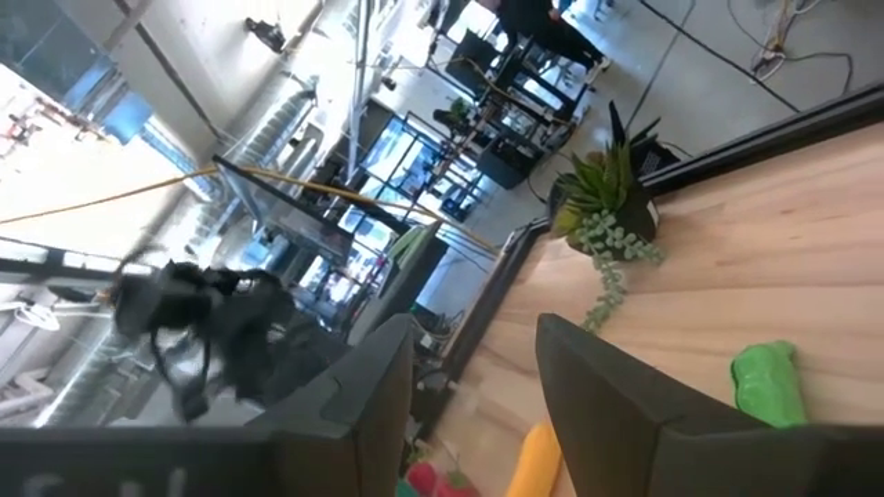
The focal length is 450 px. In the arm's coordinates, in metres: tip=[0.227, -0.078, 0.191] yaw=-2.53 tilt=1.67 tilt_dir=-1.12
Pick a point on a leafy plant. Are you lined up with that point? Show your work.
Leafy plant: pixel (602, 236)
Where the gripper would land if it went straight down: below the image
Error right in the image: about 0.062 m
Error up in the image: about 0.345 m
Image right, in the arm's axes = (cos(yaw), sin(yaw)) = (cos(-2.53), sin(-2.53)) = (-0.819, -0.574)
Image up, in the arm's axes = (-sin(yaw), cos(yaw)) = (0.574, -0.819)
Move = error right * image right + error up * image up = 0.062 * (-0.819, -0.574) + 0.345 * (0.574, -0.819) = (0.147, -0.318) m
New position = tip + move = (0.227, -0.078) + (0.147, -0.318) = (0.374, -0.396) m
Length of the move = sqrt(0.147^2 + (-0.318)^2) = 0.350 m
Lined up (within 0.02 m)? 0.350 >= 0.02, so no
